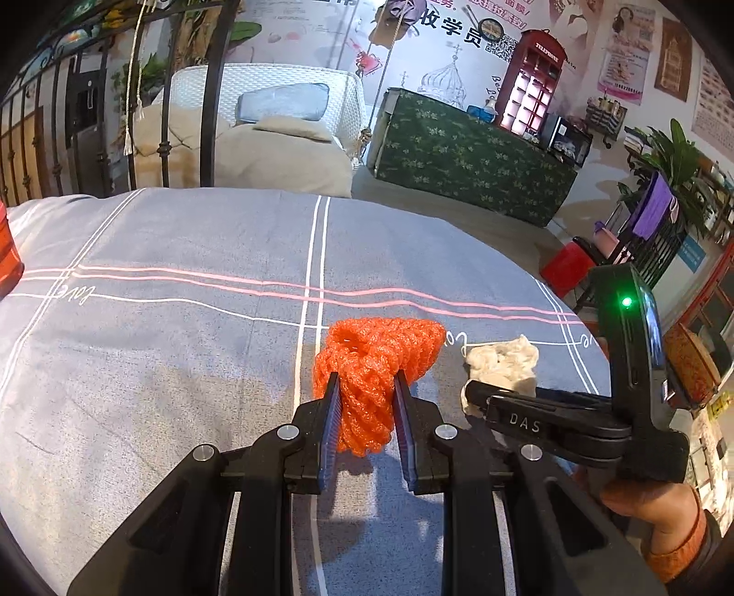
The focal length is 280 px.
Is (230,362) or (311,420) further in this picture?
(230,362)

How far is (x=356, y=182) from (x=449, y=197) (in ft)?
2.493

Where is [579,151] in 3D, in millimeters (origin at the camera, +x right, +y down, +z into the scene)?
(2059, -1531, 1845)

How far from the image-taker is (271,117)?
1.062 metres

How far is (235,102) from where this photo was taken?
109.8cm

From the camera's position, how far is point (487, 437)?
0.172 metres

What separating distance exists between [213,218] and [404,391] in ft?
1.001

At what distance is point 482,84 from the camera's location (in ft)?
5.595

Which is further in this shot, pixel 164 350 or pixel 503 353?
pixel 503 353

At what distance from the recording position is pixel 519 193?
81.32 inches

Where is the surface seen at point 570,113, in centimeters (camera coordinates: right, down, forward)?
(204.3, -196.9, 175.9)

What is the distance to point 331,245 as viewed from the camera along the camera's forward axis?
295 mm

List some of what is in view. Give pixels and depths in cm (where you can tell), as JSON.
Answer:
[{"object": "tissue", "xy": [503, 362], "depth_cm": 20.7}, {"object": "orange foam net", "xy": [376, 367]}]

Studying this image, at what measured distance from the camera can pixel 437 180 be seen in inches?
76.45

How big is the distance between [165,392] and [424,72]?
252.3 cm

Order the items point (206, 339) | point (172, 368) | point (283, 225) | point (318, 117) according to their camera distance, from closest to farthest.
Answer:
point (172, 368) → point (206, 339) → point (283, 225) → point (318, 117)

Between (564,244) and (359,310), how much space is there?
2790 millimetres

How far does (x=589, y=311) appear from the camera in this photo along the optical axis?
1391 millimetres
